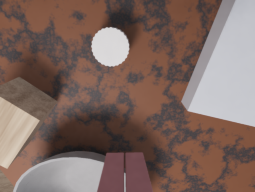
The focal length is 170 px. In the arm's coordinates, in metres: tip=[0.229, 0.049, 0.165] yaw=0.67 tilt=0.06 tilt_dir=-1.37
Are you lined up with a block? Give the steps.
Block: pixel (20, 117)
Spot straight below the gripper: (127, 85)
Offset right in the image ~ -0.104 m
Offset up in the image ~ -0.017 m
Image right, in the arm's axes = (cos(yaw), sin(yaw)) = (cos(0.67), sin(0.67)) = (0.784, 0.621)
Image up, in the arm's axes = (-sin(yaw), cos(yaw)) = (-0.621, 0.784)
Move = offset right * image right + offset up * image up = -0.104 * (0.784, 0.621) + (-0.017) * (-0.621, 0.784) = (-0.071, -0.078) m
New position = tip + move = (0.229, 0.049) + (-0.071, -0.078) = (0.158, -0.029) m
Length of the move = sqrt((-0.071)**2 + (-0.078)**2) = 0.105 m
Lined up (within 0.02 m)? 0.105 >= 0.02, so no
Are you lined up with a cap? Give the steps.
Cap: pixel (110, 46)
Spot straight below the gripper: (127, 85)
Offset right in the image ~ -0.015 m
Offset up in the image ~ 0.047 m
Image right, in the arm's axes = (cos(yaw), sin(yaw)) = (cos(0.67), sin(0.67)) = (0.784, 0.621)
Image up, in the arm's axes = (-sin(yaw), cos(yaw)) = (-0.621, 0.784)
Move = offset right * image right + offset up * image up = -0.015 * (0.784, 0.621) + 0.047 * (-0.621, 0.784) = (-0.041, 0.028) m
New position = tip + move = (0.229, 0.049) + (-0.041, 0.028) = (0.188, 0.077) m
Length of the move = sqrt((-0.041)**2 + 0.028**2) = 0.050 m
Lined up (within 0.02 m)? 0.050 >= 0.02, so no
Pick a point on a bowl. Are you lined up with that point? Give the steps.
Bowl: pixel (64, 173)
Spot straight below the gripper: (127, 85)
Offset right in the image ~ -0.093 m
Offset up in the image ~ -0.135 m
Image right, in the arm's axes = (cos(yaw), sin(yaw)) = (cos(0.67), sin(0.67)) = (0.784, 0.621)
Image up, in the arm's axes = (-sin(yaw), cos(yaw)) = (-0.621, 0.784)
Move = offset right * image right + offset up * image up = -0.093 * (0.784, 0.621) + (-0.135) * (-0.621, 0.784) = (0.011, -0.164) m
New position = tip + move = (0.229, 0.049) + (0.011, -0.164) = (0.240, -0.115) m
Length of the move = sqrt(0.011**2 + (-0.164)**2) = 0.164 m
Lined up (within 0.02 m)? 0.164 >= 0.02, so no
